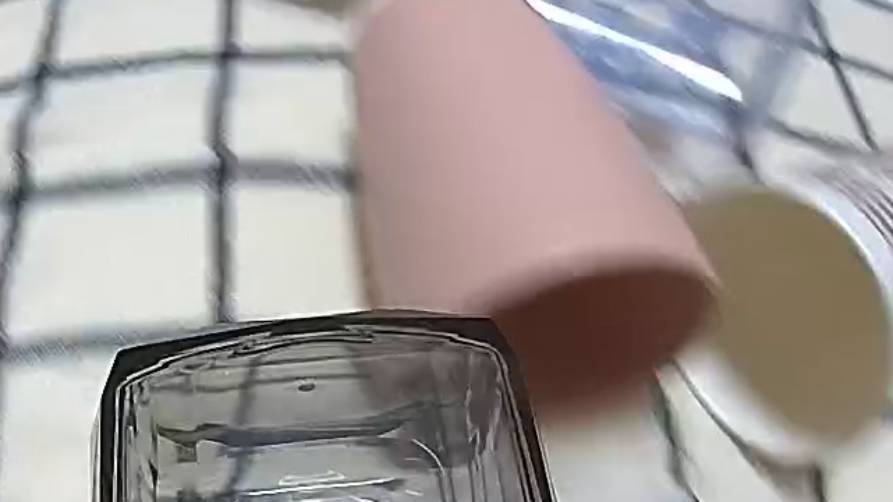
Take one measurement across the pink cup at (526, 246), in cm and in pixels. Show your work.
True size ≈ 11.3 cm
Edge pixels: (356, 42), (643, 386)
Size in pixels = √((643 - 356)² + (386 - 42)²) = 448 px
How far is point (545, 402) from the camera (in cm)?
20.9
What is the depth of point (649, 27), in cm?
23.5
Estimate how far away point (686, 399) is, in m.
0.22
